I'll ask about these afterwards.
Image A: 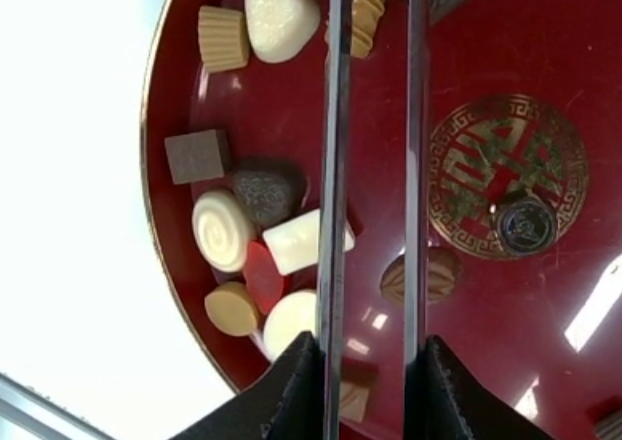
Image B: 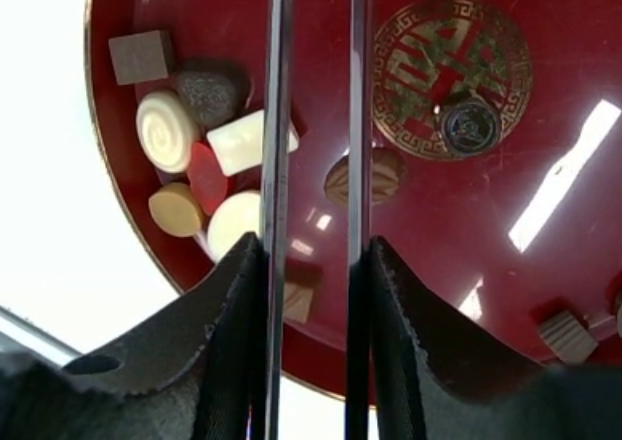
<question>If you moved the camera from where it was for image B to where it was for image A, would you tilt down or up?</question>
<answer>Up</answer>
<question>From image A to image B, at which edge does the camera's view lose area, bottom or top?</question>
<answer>Top</answer>
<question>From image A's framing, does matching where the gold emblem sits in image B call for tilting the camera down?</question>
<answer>Yes</answer>
